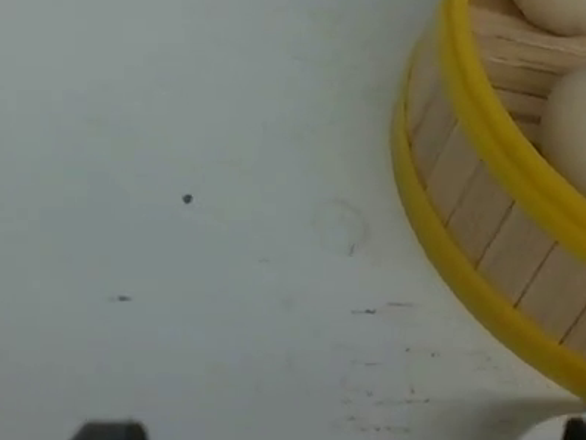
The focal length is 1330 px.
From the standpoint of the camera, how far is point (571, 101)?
1.474 feet

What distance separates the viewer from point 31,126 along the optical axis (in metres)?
0.46

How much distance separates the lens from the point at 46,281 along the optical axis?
0.42 meters

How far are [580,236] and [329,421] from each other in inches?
3.75

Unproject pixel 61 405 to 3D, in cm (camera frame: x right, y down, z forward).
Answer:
(-6.8, 5.4, 39.3)

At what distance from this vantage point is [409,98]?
1.579 feet

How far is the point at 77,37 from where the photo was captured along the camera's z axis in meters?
0.49

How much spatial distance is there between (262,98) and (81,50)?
6.8 cm

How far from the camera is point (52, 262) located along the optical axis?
1.392 feet

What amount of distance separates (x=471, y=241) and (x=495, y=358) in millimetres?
40

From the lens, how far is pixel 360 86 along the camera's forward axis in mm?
511

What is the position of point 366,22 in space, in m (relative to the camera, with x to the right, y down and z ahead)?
(0.030, -0.080, 0.537)

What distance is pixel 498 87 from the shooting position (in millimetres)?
480

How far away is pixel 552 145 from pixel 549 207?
4.5 centimetres

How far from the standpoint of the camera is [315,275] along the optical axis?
446mm

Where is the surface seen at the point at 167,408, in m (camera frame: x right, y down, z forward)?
(-0.037, 0.056, 0.400)
